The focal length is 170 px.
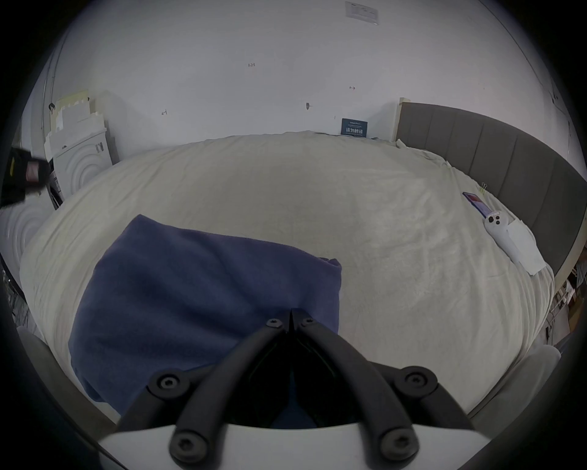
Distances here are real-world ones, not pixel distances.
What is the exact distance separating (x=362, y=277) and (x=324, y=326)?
0.096 m

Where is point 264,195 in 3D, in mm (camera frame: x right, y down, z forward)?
(-47, -64, 272)

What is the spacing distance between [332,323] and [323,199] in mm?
194

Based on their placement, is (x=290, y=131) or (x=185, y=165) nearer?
(x=185, y=165)

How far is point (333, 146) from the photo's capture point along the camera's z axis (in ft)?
1.812

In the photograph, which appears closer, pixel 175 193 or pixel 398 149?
pixel 175 193

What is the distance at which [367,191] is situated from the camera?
292mm

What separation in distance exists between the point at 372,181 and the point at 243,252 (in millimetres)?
309

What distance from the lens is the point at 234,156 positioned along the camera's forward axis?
446 mm

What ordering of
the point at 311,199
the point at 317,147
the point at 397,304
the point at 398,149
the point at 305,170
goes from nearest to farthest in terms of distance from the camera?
1. the point at 397,304
2. the point at 311,199
3. the point at 305,170
4. the point at 317,147
5. the point at 398,149

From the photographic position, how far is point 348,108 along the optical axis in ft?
2.823

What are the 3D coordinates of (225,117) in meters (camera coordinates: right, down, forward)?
(-0.428, -0.741, 0.870)

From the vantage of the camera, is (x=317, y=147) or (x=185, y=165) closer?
(x=185, y=165)

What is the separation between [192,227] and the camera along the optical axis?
21.1 centimetres

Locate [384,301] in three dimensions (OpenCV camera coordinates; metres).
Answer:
(0.084, 0.061, 0.139)

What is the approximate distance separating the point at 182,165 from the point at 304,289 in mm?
509

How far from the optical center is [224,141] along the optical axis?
28.20 inches

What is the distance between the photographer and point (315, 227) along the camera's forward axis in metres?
0.215

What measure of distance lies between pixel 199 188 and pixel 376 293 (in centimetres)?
33.2

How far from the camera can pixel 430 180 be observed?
354mm

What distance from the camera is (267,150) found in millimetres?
488

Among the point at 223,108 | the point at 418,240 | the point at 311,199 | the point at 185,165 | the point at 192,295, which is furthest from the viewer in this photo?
the point at 223,108

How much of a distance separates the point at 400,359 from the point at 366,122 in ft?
4.024
